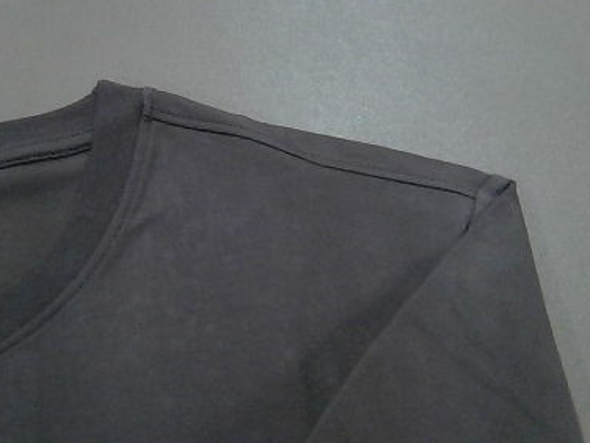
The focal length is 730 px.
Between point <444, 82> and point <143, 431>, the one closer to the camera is point <143, 431>.
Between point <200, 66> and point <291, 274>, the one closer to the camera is point <291, 274>.
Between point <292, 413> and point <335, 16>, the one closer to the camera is point <292, 413>.
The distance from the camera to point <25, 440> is 22.6 cm.
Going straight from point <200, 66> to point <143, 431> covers 15.0 cm.
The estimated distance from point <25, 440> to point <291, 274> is 10.5 cm.
